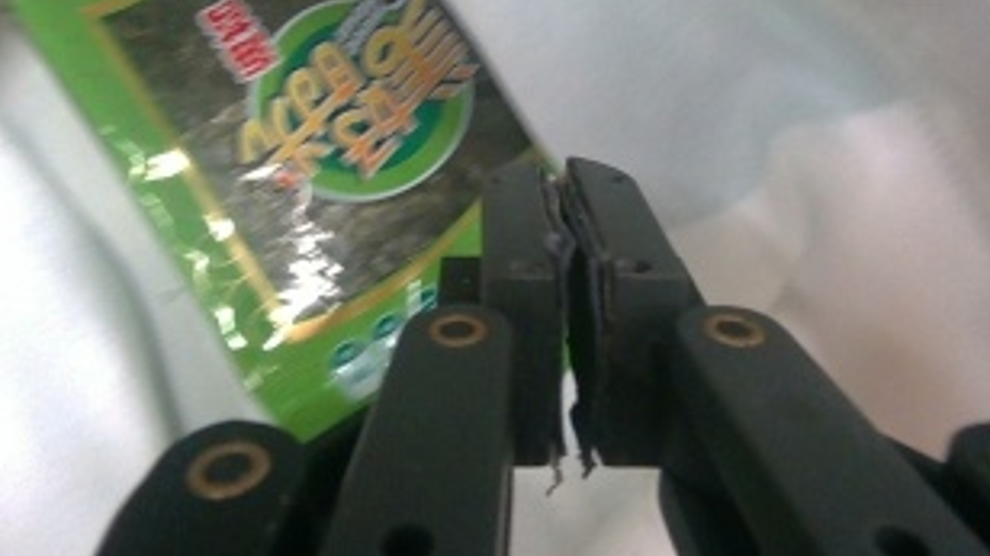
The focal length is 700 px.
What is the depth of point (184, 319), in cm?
16.3
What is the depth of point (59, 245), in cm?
15.3
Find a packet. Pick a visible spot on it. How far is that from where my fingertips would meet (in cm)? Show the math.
Where the fingertips would meet: pixel (548, 220), depth: about 11.2 cm
Packet: pixel (245, 33), depth: about 16.5 cm
Forward = object depth - fingertip depth = 16.5 - 11.2 = 5.3 cm
Right of the fingertips: about -6.8 cm
Down from the fingertips: about -4.1 cm
Total distance = sqrt(forward^2 + right^2 + down^2) = sqrt(5.3^2 + (-6.8)^2 + (-4.1)^2) = 9.5 cm
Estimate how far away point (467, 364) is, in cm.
6.5
